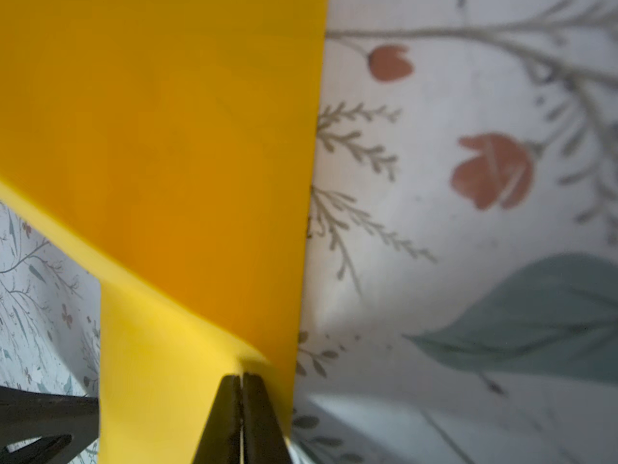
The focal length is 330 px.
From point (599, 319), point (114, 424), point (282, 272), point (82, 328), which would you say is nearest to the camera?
point (599, 319)

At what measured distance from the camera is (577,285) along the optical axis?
58mm

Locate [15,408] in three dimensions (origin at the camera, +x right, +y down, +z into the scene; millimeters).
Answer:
(-133, 76, 129)

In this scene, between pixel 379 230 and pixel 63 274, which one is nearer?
pixel 379 230

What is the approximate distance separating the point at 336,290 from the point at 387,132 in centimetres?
3.4

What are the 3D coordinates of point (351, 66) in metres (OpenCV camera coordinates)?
(0.008, -0.030, 0.064)

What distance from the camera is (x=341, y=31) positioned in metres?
0.063

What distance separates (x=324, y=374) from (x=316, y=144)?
5.2 cm

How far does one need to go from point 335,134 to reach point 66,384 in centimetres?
22.9

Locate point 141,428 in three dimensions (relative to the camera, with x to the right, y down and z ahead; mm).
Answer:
(-68, 74, 125)

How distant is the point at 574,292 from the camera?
2.29 inches

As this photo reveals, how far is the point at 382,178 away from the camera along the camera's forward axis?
67 millimetres

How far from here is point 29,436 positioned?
0.432ft

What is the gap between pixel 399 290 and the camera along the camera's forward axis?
7.1 cm

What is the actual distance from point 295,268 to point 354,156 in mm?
28

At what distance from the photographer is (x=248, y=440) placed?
2.80 inches

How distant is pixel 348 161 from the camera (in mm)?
69

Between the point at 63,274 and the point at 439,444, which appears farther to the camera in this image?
the point at 63,274

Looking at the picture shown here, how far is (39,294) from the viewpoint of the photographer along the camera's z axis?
18.4cm

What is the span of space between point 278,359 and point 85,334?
0.132 metres

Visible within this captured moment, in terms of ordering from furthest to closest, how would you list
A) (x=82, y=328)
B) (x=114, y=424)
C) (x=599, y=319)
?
(x=82, y=328) > (x=114, y=424) > (x=599, y=319)

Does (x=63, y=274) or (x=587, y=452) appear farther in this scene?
(x=63, y=274)
